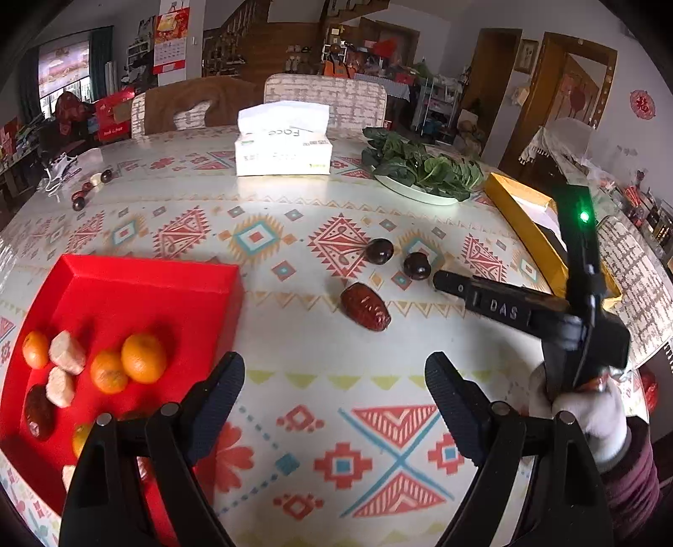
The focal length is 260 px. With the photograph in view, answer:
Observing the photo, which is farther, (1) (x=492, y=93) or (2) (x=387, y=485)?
(1) (x=492, y=93)

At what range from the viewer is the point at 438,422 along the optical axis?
0.162 metres

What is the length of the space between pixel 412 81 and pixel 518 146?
130.6 centimetres

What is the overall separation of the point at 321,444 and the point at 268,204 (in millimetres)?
269

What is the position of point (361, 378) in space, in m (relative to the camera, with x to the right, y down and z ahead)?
(0.019, 0.070, 0.181)

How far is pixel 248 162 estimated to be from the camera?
12.71 inches

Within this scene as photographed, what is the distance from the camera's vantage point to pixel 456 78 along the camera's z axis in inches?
99.79

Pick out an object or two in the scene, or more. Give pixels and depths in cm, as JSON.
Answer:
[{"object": "red tray", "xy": [139, 274], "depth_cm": 18.7}, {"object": "red date", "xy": [365, 306], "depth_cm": 19.7}]

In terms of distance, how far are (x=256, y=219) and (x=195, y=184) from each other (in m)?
0.145

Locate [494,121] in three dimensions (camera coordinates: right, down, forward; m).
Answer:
(1.897, -1.933, 2.196)

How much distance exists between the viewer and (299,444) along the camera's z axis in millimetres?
144

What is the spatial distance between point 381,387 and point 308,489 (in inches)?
3.58

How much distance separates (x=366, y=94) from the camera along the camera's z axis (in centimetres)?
69.4

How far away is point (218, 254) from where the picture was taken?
0.787 ft

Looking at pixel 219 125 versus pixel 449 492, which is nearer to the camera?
pixel 449 492

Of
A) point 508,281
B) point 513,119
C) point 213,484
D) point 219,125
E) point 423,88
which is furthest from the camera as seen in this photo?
point 423,88

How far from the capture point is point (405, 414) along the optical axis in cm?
16.5

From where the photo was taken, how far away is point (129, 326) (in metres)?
0.169
